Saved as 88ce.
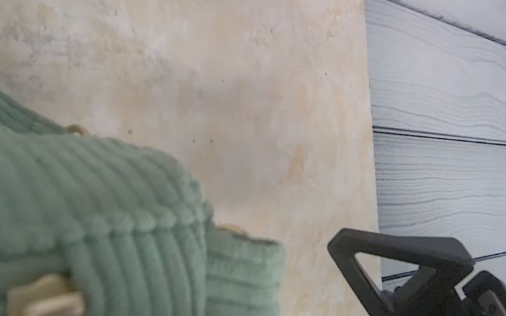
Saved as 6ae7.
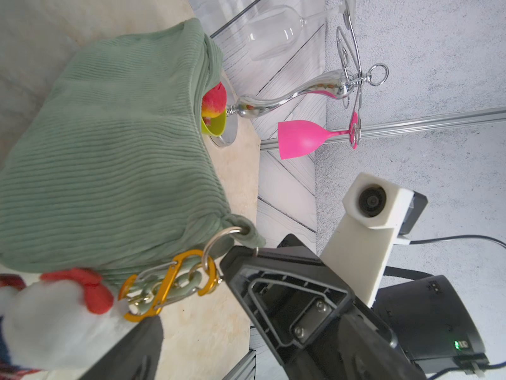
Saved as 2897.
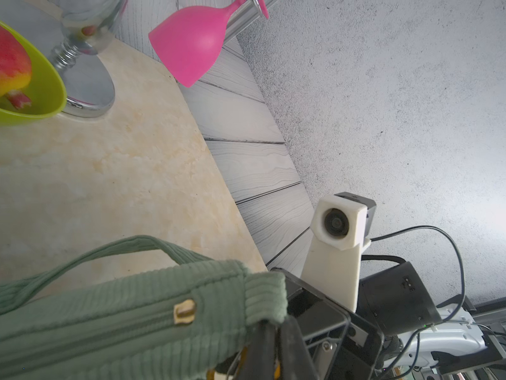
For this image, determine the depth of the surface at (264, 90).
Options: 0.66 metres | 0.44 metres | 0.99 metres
0.66 metres
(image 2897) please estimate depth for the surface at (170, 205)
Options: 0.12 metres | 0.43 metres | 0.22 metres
0.43 metres
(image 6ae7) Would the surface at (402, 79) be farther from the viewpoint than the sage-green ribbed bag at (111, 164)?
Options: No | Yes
Yes
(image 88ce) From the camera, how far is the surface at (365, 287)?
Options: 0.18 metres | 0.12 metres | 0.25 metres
0.25 metres
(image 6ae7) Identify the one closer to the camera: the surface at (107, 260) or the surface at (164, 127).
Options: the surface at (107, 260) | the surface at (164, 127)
the surface at (107, 260)
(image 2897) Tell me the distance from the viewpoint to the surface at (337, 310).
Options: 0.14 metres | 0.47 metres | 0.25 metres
0.14 metres
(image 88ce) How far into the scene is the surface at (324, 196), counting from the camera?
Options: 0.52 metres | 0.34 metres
0.52 metres
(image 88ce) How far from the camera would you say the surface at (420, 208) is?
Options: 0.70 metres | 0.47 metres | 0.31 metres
0.70 metres
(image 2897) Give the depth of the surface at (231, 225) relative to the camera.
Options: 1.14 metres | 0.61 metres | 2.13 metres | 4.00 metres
0.61 metres
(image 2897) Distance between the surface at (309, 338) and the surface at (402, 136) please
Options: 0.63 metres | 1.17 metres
0.63 metres
